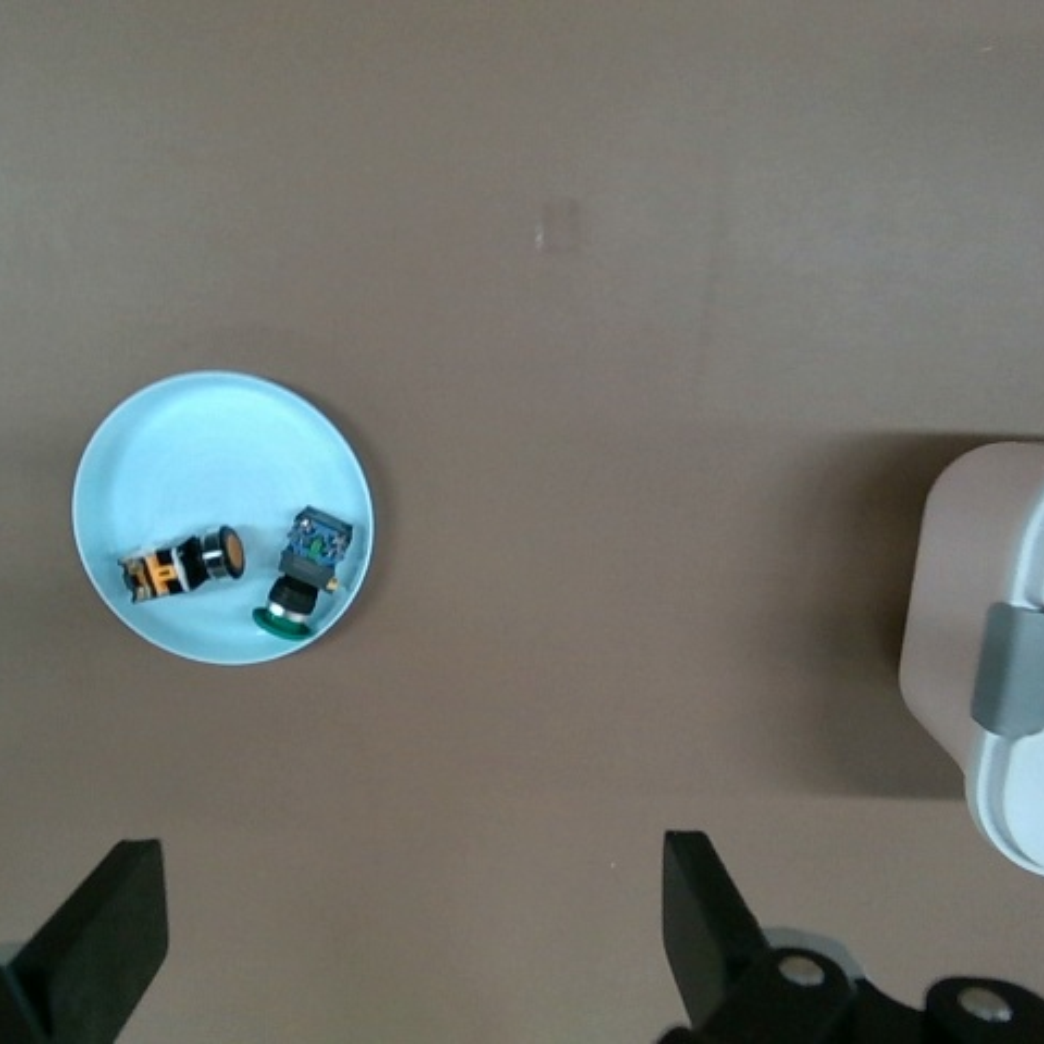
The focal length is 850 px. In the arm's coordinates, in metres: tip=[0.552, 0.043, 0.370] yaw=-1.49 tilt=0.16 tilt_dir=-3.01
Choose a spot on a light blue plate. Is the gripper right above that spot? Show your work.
Light blue plate: at (207, 451)
Where the gripper would land: (450, 481)
Error right in the picture ≈ -0.152 m
Error up in the picture ≈ 0.022 m
Picture right, in the arm's axes = (cos(yaw), sin(yaw)) = (cos(-1.49), sin(-1.49)) = (0.081, -0.997)
Picture up, in the arm's axes = (-sin(yaw), cos(yaw)) = (0.997, 0.081)
Move = error right × picture right + error up × picture up = -0.152 × (0.081, -0.997) + 0.022 × (0.997, 0.081) = (0.010, 0.153) m
Goal = tip + move = (0.552, 0.043) + (0.010, 0.153) = (0.562, 0.196) m
Distance to move = √(0.010² + 0.153²) = 0.153 m
Lined up (within 0.02 m)? 0.153 ≥ 0.02, so no
